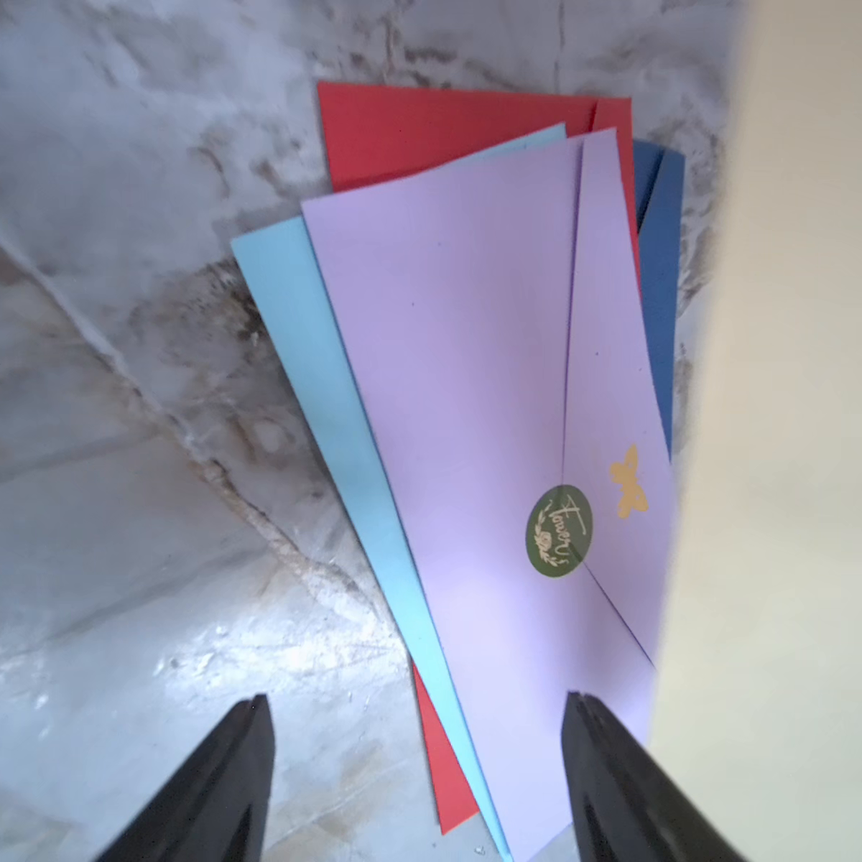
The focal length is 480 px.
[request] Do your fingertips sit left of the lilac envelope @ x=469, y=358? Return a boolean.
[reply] True
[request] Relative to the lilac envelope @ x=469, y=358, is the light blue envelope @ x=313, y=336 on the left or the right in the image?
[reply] left
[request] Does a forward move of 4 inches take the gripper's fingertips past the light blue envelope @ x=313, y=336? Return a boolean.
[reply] True
